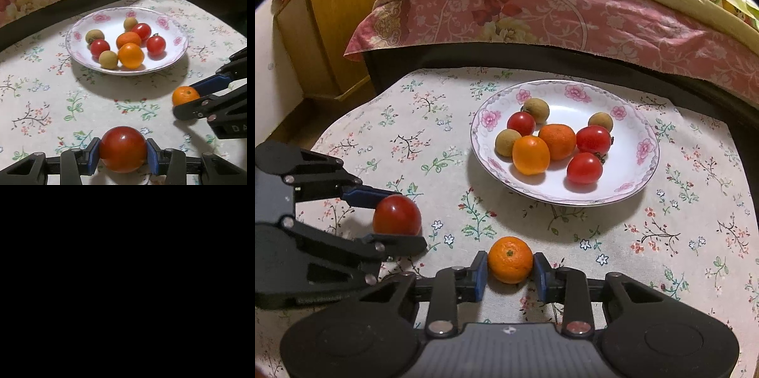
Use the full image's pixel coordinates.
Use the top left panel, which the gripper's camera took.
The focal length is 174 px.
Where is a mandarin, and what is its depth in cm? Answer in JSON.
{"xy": [184, 95], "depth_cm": 17.6}
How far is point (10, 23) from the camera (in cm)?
24.7
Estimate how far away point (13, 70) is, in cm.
23.9
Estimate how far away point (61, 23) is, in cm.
30.5
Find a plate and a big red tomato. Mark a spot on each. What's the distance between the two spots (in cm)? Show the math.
Plate: at (183, 47), depth ~ 21.6 cm
Big red tomato: at (123, 149), depth ~ 12.2 cm
Gap in the image plane ~ 13.4 cm
Depth gap = 21.6 - 12.2 = 9.4 cm
Total distance = sqrt(gap in the image plane**2 + depth gap**2) = sqrt(13.4**2 + 9.4**2) = 16.4 cm
